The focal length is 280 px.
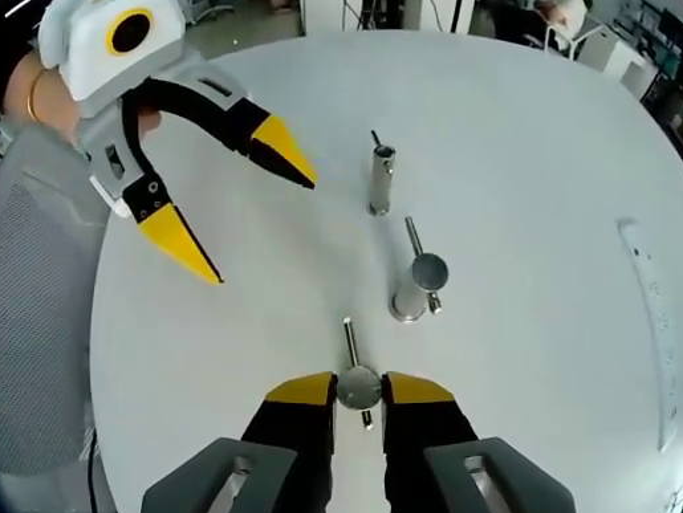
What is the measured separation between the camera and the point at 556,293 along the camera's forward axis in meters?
0.180

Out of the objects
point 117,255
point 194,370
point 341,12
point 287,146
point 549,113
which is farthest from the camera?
point 341,12

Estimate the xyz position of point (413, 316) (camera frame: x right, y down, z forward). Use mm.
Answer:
(45, 38, 172)

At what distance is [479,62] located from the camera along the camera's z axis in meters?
0.326

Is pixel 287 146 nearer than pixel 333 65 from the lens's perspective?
Yes

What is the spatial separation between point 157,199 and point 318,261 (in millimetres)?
119

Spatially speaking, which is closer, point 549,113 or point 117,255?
point 117,255

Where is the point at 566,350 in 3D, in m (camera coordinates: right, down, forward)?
(0.177, 0.076, 0.161)

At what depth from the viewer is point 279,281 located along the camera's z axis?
0.197 metres

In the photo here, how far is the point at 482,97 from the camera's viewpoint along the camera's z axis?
0.927ft

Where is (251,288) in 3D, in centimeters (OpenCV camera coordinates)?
(-6.5, 2.3, 19.6)

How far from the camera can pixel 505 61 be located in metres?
0.336

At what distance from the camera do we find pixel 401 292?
6.26 inches

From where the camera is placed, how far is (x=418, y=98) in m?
0.278

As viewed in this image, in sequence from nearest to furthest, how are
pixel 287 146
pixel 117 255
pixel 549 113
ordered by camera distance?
pixel 287 146, pixel 117 255, pixel 549 113

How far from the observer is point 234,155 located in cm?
25.2

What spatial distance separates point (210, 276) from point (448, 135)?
25.0cm

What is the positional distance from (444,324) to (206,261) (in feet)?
0.497

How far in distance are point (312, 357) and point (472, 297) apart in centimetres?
11.9

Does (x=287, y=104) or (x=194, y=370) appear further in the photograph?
(x=287, y=104)

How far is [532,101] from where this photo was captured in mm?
286

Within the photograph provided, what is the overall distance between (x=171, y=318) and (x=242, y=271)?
71 mm

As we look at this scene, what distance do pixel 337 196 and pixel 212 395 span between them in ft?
0.588
